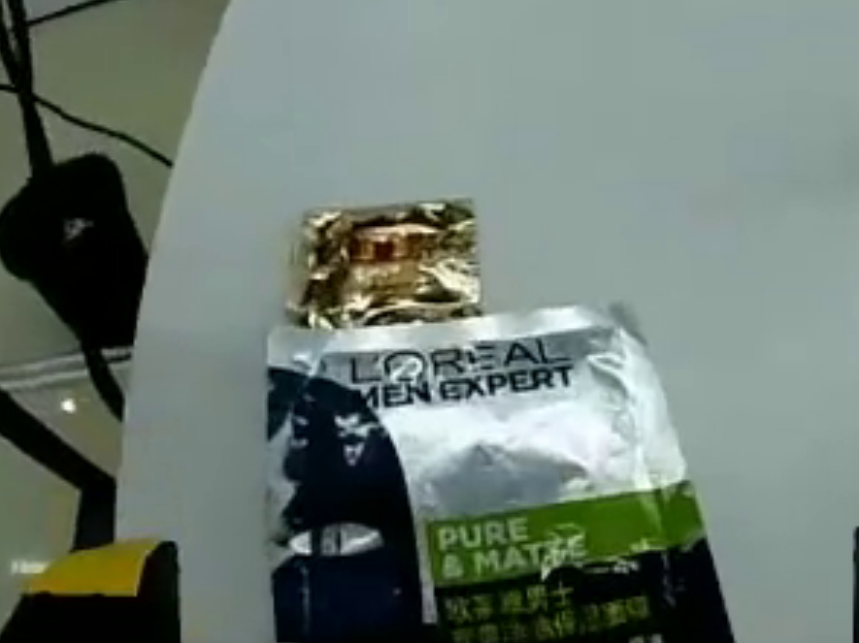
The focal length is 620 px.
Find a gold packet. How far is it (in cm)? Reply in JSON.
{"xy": [388, 260], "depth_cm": 20.6}
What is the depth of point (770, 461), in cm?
16.4
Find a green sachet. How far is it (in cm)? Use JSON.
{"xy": [511, 574], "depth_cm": 14.1}
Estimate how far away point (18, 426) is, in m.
0.391
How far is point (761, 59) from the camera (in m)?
0.309
